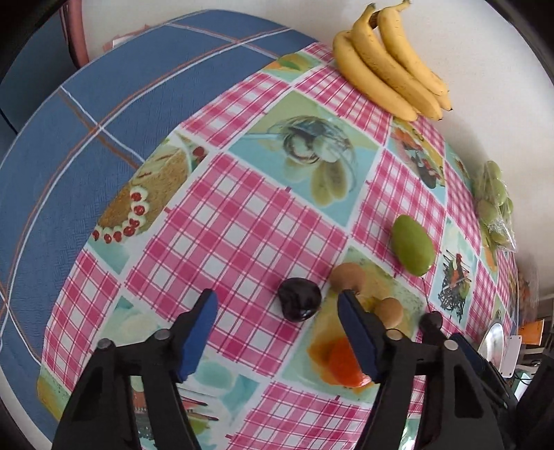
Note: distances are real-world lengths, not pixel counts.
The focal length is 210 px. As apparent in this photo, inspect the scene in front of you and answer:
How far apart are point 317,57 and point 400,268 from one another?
31.9cm

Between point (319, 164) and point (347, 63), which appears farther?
point (347, 63)

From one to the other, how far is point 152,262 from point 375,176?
0.690 ft

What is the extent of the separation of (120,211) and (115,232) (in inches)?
0.65

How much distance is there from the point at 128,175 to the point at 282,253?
137mm

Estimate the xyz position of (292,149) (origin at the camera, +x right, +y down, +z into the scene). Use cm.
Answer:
(1.4, -7.7, 17.4)

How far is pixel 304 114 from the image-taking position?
0.188m

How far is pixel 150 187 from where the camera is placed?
0.137 m

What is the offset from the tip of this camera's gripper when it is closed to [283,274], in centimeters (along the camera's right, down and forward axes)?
(0.5, -0.9, 1.7)

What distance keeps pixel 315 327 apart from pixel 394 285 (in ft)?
0.283

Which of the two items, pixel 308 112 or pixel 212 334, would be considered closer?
pixel 212 334

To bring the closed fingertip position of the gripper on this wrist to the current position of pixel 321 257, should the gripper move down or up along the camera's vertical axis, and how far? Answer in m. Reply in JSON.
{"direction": "up", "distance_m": 0.020}

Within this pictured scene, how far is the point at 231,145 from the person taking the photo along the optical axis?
160 millimetres

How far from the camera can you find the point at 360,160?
0.192 m

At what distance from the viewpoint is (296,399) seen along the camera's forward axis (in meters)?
0.126

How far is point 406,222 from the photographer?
15.7cm

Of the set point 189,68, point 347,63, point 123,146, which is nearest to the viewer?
point 123,146

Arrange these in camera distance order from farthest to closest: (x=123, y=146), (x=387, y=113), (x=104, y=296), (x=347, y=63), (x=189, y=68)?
(x=387, y=113) → (x=347, y=63) → (x=189, y=68) → (x=123, y=146) → (x=104, y=296)

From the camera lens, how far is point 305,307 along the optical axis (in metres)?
0.125

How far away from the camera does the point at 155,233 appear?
131 mm

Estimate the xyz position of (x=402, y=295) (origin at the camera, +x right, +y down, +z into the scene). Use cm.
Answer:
(11.8, 5.4, 17.0)

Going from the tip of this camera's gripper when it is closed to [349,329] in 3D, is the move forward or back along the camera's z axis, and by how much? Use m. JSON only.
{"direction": "back", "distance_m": 0.037}

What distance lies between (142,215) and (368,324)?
155 millimetres

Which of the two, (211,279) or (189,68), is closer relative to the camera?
(211,279)

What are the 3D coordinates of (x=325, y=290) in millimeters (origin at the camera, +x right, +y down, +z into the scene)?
(37, 40, 152)

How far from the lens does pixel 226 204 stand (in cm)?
14.9

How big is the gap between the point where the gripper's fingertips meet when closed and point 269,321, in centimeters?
2.4
